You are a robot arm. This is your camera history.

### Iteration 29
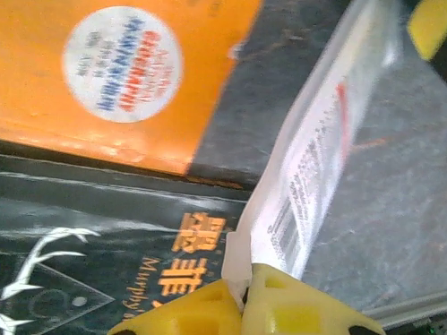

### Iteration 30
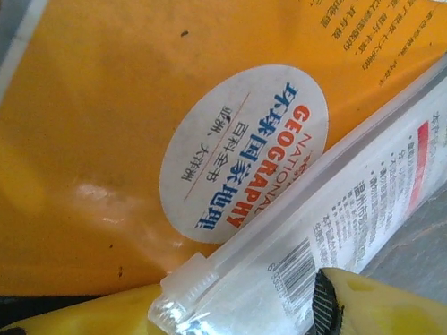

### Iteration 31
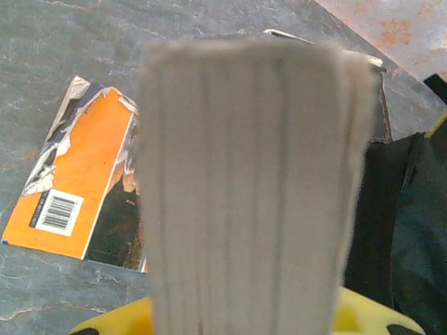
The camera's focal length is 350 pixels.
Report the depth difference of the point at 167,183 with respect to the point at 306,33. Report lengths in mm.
-472 mm
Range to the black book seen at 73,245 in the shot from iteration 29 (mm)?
172 mm
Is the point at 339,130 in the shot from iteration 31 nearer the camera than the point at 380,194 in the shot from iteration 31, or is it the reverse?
The point at 339,130 in the shot from iteration 31
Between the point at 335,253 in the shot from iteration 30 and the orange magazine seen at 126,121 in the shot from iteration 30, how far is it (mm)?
87 mm
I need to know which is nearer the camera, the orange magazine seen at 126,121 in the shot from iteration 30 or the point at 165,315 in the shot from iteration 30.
The orange magazine seen at 126,121 in the shot from iteration 30
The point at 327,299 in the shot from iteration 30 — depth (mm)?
79 mm
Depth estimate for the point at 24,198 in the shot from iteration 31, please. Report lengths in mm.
305 mm
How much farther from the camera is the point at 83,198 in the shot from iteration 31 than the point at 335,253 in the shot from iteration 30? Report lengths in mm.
201 mm
